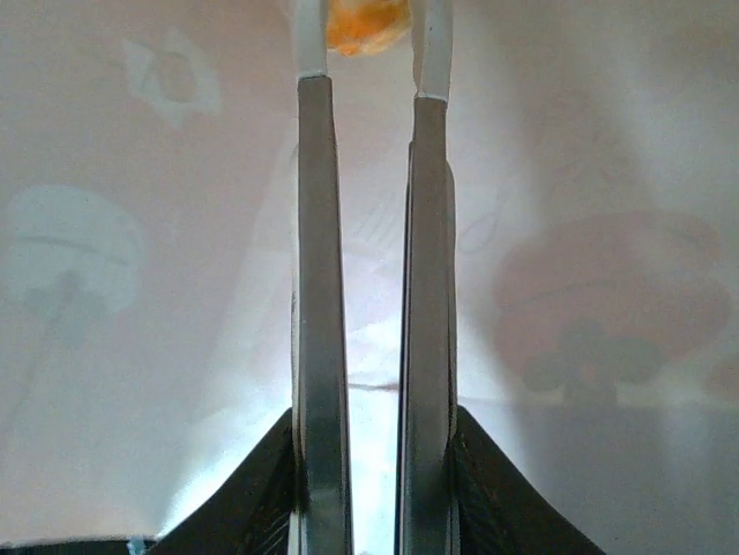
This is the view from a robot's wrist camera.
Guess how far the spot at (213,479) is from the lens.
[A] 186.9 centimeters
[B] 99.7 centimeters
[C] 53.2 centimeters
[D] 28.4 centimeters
[D] 28.4 centimeters
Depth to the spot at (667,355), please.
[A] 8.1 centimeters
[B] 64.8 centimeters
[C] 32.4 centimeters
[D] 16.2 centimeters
[D] 16.2 centimeters
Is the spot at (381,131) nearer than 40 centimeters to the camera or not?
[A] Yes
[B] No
[A] Yes
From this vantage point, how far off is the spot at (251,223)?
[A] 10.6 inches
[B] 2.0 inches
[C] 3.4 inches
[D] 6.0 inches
[A] 10.6 inches
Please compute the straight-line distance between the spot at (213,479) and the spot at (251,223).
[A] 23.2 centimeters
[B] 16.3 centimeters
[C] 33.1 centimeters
[B] 16.3 centimeters
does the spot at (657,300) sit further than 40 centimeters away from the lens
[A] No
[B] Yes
[A] No
